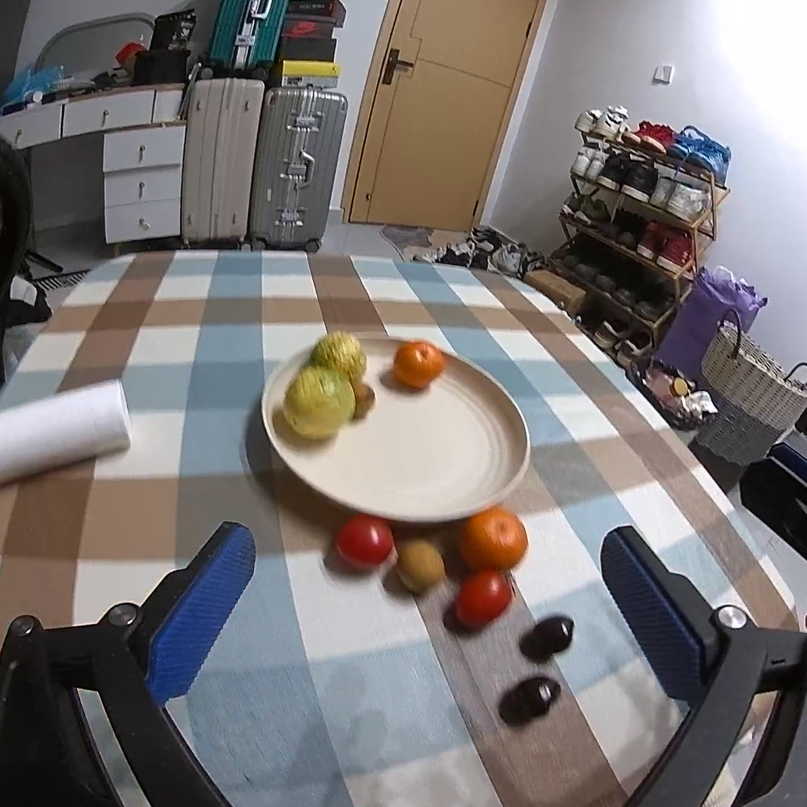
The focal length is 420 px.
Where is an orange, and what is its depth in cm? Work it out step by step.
Position in the image: (418, 363)
Endpoints: (405, 389), (428, 342)
Span in the image = √((428 - 405)² + (389 - 342)²) = 52 px
Real span ≈ 5.2 cm
Distance = focal length · real span / span in the image = 420 · 5.2 / 52 = 42.0 cm
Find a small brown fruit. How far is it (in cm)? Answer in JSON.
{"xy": [364, 398], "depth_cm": 35.7}
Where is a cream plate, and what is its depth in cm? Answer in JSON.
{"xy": [425, 455], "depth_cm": 35.0}
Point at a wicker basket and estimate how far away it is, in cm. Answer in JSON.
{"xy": [750, 387], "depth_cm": 99.3}
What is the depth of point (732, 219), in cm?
140.6
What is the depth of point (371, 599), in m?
0.243
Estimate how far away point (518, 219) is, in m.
2.637
